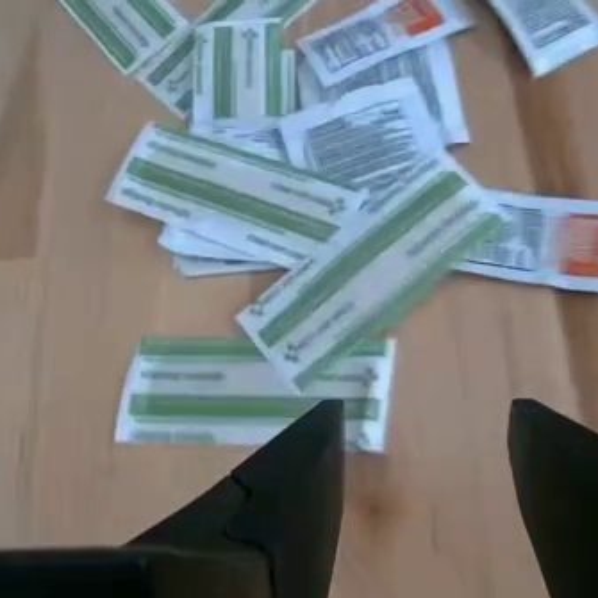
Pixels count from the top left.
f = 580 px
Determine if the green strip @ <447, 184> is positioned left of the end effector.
No
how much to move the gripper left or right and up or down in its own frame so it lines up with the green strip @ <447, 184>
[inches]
Right by 0.5 in; up by 1.2 in
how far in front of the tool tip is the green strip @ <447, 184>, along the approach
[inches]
Approximately 4.0 in
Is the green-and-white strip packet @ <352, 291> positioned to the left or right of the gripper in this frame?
Left
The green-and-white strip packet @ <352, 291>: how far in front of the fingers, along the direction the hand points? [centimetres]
Approximately 8.3 cm
